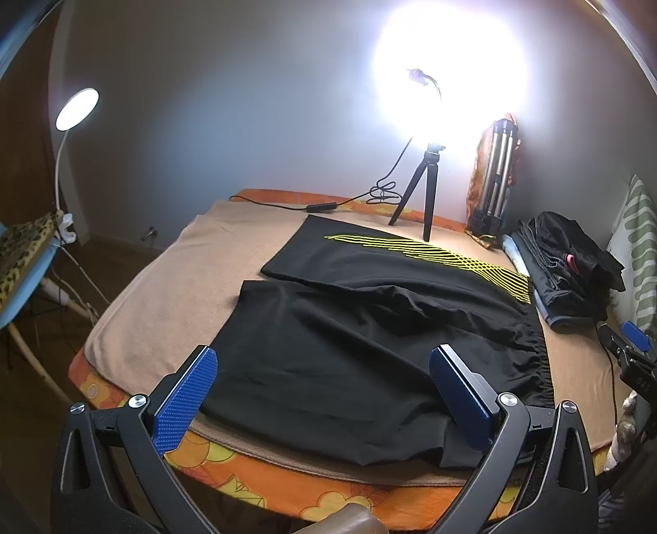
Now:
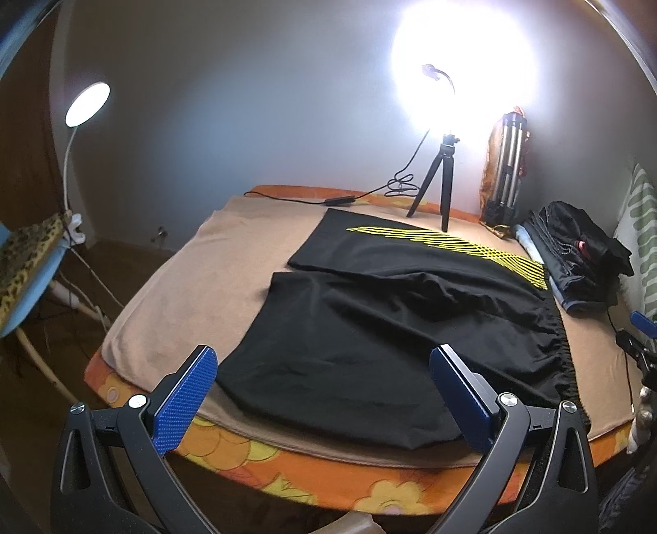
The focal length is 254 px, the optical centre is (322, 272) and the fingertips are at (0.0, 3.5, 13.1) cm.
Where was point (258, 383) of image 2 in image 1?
[220, 389]
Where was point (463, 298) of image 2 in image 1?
[434, 312]
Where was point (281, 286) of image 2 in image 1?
[250, 294]
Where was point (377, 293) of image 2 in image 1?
[345, 305]
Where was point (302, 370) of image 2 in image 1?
[262, 380]
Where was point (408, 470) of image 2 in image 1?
[359, 485]
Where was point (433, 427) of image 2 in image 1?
[387, 445]
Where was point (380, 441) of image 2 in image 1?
[331, 454]
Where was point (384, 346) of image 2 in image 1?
[345, 360]
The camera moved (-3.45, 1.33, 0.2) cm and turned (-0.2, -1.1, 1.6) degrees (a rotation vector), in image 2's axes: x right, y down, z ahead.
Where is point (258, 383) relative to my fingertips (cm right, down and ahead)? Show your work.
In image 1: (220, 389)
Lens distortion: too large to triangulate
Depth by eye ≈ 22.2 cm
Right of the camera ≈ -6.1 cm
Down from the camera ≈ 10.6 cm
Offset = (right, down, depth) − fingertips = (-6.1, 10.6, 22.2) − (0.0, 3.5, 13.1) = (-6.1, 7.1, 9.1) cm
Would closing now pinch that exact spot? no
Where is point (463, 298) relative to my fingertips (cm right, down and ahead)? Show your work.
In image 1: (434, 312)
Lens distortion: too large to triangulate
Depth by eye ≈ 29.5 cm
Right of the camera ≈ 18.6 cm
Down from the camera ≈ 3.3 cm
Offset = (right, down, depth) − fingertips = (18.6, 3.3, 29.5) − (0.0, 3.5, 13.1) = (18.6, -0.2, 16.4) cm
Would closing now pinch that exact spot? no
